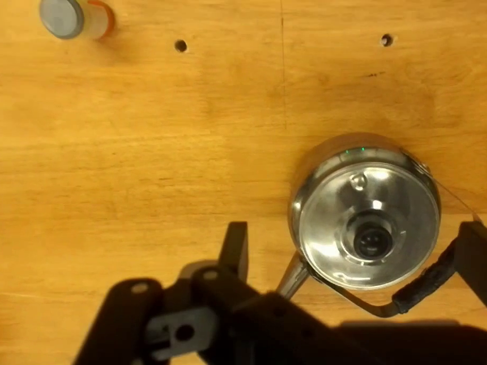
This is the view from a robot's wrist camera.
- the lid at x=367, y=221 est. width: 9cm
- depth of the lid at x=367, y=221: 25cm
